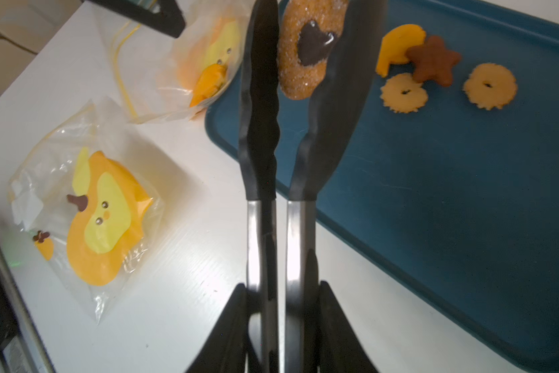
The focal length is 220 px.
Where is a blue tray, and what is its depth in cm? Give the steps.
Pixel: (473, 232)
Endpoints: (442, 312), (534, 18)
Apparent size = sqrt((534 - 442)**2 + (312 - 18)**2) = 308 px
Physical size ~ 27.9 cm
Distance from the camera = focal length * physical size / apparent size = 220 * 27.9 / 308 = 19.9 cm
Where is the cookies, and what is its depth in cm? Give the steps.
Pixel: (434, 63)
Endpoints: (423, 82), (440, 37)
Apparent size = sqrt((440 - 423)**2 + (82 - 37)**2) = 48 px
Physical size ~ 5.0 cm
Distance from the camera = focal length * physical size / apparent size = 220 * 5.0 / 48 = 22.9 cm
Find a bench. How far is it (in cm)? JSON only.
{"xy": [178, 302], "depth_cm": 24.1}
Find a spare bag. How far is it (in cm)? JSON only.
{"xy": [91, 215], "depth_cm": 24.9}
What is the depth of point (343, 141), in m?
0.080
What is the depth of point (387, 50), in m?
0.239
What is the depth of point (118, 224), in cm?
24.1
